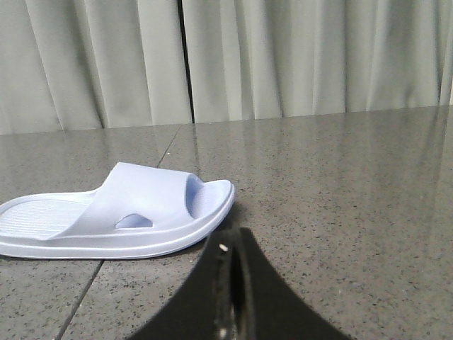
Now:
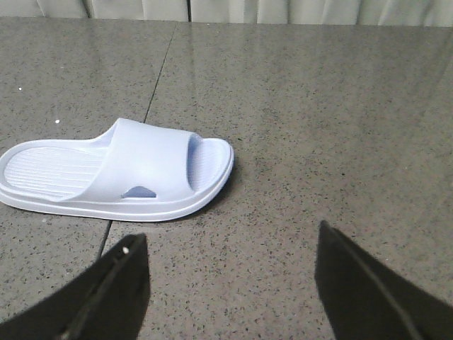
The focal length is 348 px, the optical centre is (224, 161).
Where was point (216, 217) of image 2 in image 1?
hidden
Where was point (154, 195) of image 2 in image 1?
[150, 224]
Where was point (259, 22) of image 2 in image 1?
[256, 118]
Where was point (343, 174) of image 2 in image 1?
[355, 206]
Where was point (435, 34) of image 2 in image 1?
[422, 111]
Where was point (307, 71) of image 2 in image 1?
[304, 141]
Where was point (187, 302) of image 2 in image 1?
hidden
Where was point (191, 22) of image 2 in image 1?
[194, 123]
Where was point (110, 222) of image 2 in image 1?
[102, 261]
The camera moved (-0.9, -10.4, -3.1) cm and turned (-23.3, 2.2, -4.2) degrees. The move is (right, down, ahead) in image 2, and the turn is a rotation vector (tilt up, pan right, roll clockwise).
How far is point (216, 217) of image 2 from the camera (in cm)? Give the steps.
In image 1: hidden, so can't triangulate
Estimated depth ~ 33.8 cm
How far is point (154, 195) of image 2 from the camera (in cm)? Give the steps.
In image 1: (150, 224)
Lens distortion: small
Corrected for the turn = (150, 224) rotated by (23.3, -2.2, 4.2) degrees = (135, 74)
Shift in y = 74 - 195 = -121 px
Pixels from centre = 74 - 161 = -87 px
Depth = (focal length * move down - pixels from centre * move ahead) / shift = (348 * (-10.4) - (-87) * (-3.1)) / (-121) = (-3619.2 - 269.7) / (-121) = -3888.9 / (-121) = 32.1 cm
